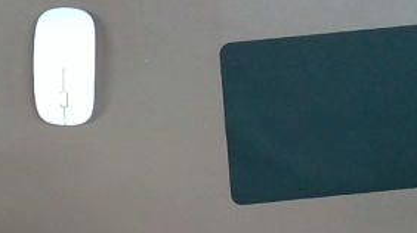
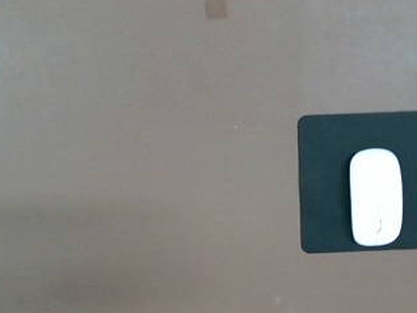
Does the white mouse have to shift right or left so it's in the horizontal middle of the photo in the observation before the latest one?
right
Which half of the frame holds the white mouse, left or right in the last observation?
right
